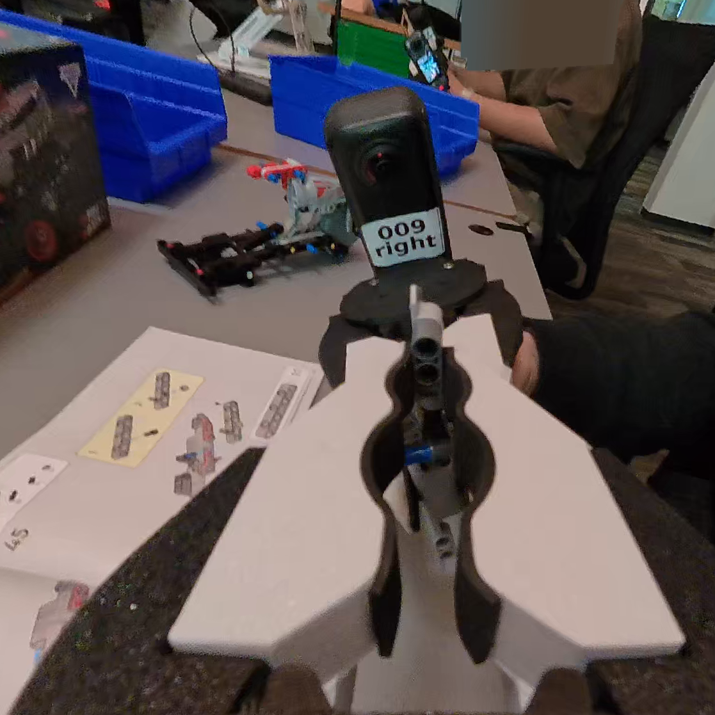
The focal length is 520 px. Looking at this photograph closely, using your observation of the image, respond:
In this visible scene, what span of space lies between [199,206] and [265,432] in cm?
35.3

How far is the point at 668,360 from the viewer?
0.35 metres

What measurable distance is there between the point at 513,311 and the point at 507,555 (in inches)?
6.69

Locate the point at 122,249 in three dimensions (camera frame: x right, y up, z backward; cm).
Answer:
(-19.5, 8.8, -48.7)

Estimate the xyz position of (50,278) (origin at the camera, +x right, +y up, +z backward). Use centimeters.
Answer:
(-22.4, 5.5, -43.2)

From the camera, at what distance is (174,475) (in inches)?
11.19

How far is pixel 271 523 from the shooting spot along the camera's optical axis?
0.08m

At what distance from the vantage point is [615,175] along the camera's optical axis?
3.954ft

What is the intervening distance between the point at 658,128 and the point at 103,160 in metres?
1.16

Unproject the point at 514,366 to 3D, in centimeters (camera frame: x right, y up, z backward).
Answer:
(8.9, -0.6, -27.8)

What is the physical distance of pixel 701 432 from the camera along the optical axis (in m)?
0.35

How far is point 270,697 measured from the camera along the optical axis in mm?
57

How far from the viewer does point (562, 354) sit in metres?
0.34

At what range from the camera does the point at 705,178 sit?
11.460 ft

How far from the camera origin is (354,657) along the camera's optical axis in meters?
0.07
